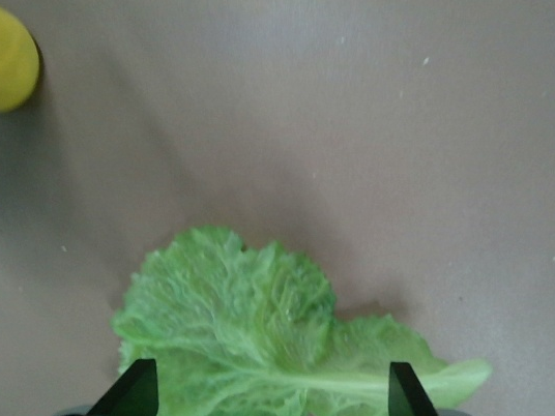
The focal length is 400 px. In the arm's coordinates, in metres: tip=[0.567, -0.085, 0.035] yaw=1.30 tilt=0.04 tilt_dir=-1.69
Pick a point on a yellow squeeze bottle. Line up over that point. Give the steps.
Yellow squeeze bottle: pixel (4, 60)
Where the gripper would land: (281, 343)
Gap right in the image ≈ -0.111 m
Gap up in the image ≈ 0.127 m
Image right, in the arm's axes = (cos(yaw), sin(yaw)) = (cos(1.30), sin(1.30)) = (0.267, 0.964)
Image up, in the arm's axes = (-sin(yaw), cos(yaw)) = (-0.964, 0.267)
Move = gap right × image right + gap up × image up = -0.111 × (0.267, 0.964) + 0.127 × (-0.964, 0.267) = (-0.152, -0.073) m
Target = tip + move = (0.567, -0.085) + (-0.152, -0.073) = (0.415, -0.158) m
Length of the move = √((-0.152)² + (-0.073)²) = 0.169 m
Lined up already (within 0.02 m)? 0.169 ≥ 0.02, so no
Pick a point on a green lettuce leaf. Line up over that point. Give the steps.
Green lettuce leaf: pixel (241, 331)
Where the gripper would land: (281, 343)
Gap right in the image ≈ -0.019 m
Gap up in the image ≈ 0.007 m
Image right, in the arm's axes = (cos(yaw), sin(yaw)) = (cos(1.30), sin(1.30)) = (0.267, 0.964)
Image up, in the arm's axes = (-sin(yaw), cos(yaw)) = (-0.964, 0.267)
Move = gap right × image right + gap up × image up = -0.019 × (0.267, 0.964) + 0.007 × (-0.964, 0.267) = (-0.012, -0.016) m
Target = tip + move = (0.567, -0.085) + (-0.012, -0.016) = (0.555, -0.101) m
Length of the move = √((-0.012)² + (-0.016)²) = 0.02000 m
Lined up already (within 0.02 m)? 0.02000 ≥ 0.02, so no
